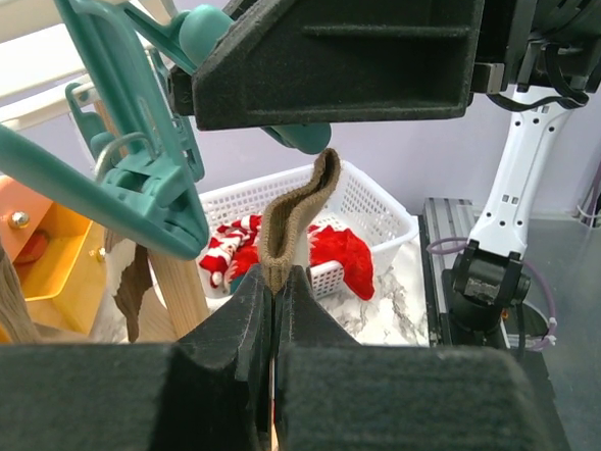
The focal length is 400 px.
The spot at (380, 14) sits 11.2 cm from the camera.
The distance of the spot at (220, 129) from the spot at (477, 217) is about 76.9 cm.
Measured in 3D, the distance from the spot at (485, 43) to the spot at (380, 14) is 4.1 cm.
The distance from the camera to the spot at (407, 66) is 12.1 cm.
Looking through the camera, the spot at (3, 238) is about 47.0 cm away.
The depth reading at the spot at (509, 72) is 12.7 cm.
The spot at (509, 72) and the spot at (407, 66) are 3.5 cm apart.
